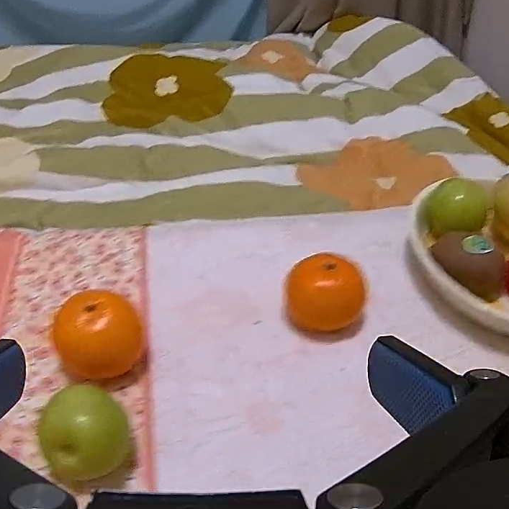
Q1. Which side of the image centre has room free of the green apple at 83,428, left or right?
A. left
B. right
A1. B. right

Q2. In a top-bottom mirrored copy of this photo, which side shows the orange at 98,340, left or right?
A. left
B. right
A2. A. left

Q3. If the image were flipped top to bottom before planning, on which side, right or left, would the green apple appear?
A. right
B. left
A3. B. left

